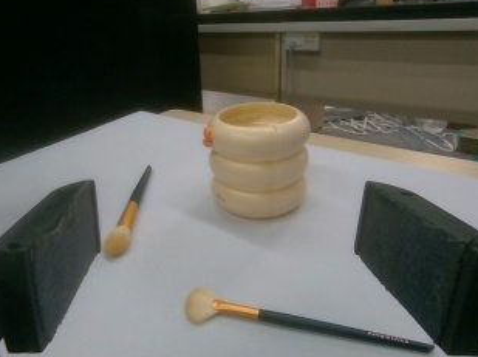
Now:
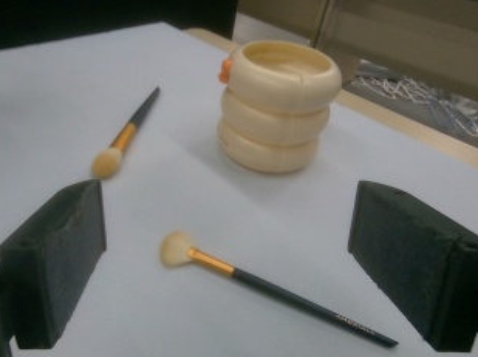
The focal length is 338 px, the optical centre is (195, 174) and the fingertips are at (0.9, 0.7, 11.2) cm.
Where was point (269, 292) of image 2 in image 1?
[300, 326]
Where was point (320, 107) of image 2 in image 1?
[298, 148]
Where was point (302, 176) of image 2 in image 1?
[299, 215]
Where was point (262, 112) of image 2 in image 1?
[248, 164]
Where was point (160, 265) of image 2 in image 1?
[188, 323]
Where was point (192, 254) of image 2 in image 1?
[216, 306]
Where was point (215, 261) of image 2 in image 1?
[240, 308]
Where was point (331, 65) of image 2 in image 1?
[297, 112]
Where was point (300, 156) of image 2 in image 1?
[293, 196]
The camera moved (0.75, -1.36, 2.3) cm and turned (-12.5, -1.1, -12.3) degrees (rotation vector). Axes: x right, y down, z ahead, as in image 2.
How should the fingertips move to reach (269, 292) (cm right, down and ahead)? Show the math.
Match in image 1: (300, 326)
Lens distortion: small
With the camera's turn undone = (300, 326) rotated by (12.5, 1.1, 12.3) degrees = (274, 263)
Disparity in y = 263 - 292 = -29 px
Pixels from centre = 263 - 174 = 89 px
Depth = (focal length × move down - pixels from centre × move ahead) / disparity = (338 × (-1.36) - 89 × 2.3) / (-29) = (-459.68 - 204.7) / (-29) = -664.38 / (-29) = 22.9 cm
Right of the camera = (x - centre x) × depth / focal length = (269 - 195) × 22.9 / 338 = 5.0 cm
Down from the camera = (y - centre y) × depth / focal length = (292 - 174) × 22.9 / 338 = 8.0 cm
From the fingertips = (right, down, depth) - fingertips = (5.0, 8.0, 22.9) - (0.9, 0.7, 11.2) = (4.1, 7.3, 11.7) cm
Between the fingers? no
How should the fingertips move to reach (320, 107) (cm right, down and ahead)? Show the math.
Match in image 1: (298, 148)
Lens distortion: small, but the shift is too small to rely on once the turn is undone
Depth by eye ≈ 28.2 cm
Right of the camera = (x - centre x) × depth / focal length = (320 - 195) × 28.2 / 338 = 10.4 cm
Down from the camera = (y - centre y) × depth / focal length = (107 - 174) × 28.2 / 338 = -5.6 cm
From the fingertips = (right, down, depth) - fingertips = (10.4, -5.6, 28.2) - (0.9, 0.7, 11.2) = (9.5, -6.3, 17.0) cm
Between the fingers? no
